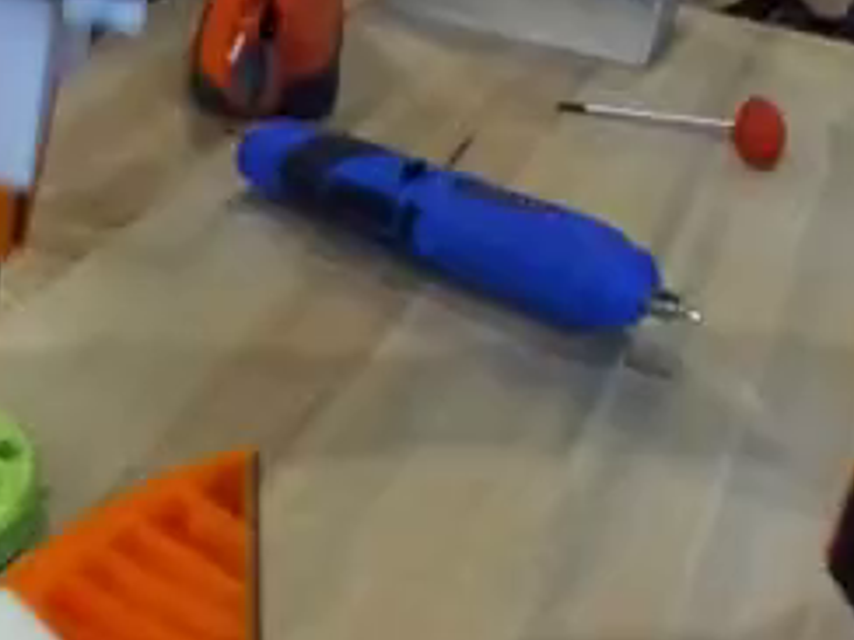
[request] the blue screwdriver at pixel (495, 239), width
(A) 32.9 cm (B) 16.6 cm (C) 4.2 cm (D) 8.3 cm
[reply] (C)
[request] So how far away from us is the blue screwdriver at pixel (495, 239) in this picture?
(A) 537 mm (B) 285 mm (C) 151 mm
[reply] (A)
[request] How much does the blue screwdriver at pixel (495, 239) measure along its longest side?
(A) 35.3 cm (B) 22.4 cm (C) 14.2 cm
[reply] (B)
